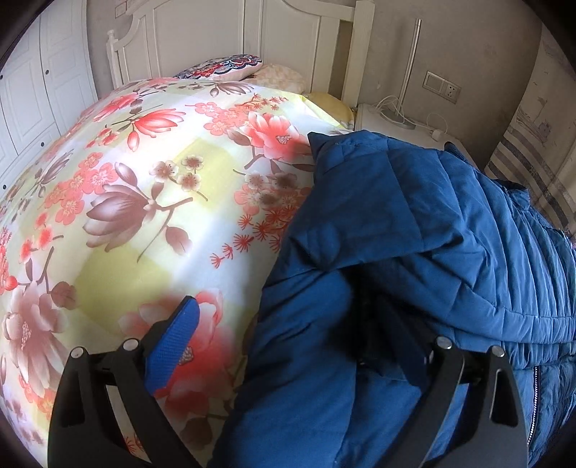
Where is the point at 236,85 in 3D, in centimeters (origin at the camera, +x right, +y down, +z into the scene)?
(-7.1, -21.2, 25.4)

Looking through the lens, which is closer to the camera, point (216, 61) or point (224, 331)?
point (224, 331)

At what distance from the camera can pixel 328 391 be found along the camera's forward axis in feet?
0.28

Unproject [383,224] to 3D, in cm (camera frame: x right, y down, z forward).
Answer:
(5.0, -0.6, 10.7)

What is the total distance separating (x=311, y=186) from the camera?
0.20 meters

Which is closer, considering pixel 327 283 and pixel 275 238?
pixel 327 283

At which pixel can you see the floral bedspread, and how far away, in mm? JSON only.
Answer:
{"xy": [144, 187], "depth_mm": 147}

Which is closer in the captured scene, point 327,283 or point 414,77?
point 327,283

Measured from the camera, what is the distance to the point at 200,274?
0.464ft

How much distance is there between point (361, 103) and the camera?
0.79 metres

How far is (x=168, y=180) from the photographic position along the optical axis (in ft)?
0.52

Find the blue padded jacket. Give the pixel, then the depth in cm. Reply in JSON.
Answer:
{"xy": [414, 230], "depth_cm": 9.9}

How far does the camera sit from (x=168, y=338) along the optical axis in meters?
0.08

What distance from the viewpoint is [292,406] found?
80 millimetres

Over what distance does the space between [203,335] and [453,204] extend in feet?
0.55

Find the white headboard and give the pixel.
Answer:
(202,40)

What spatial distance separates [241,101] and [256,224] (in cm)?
17.6

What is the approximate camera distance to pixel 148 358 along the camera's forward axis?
0.06 m

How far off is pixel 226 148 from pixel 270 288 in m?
0.15
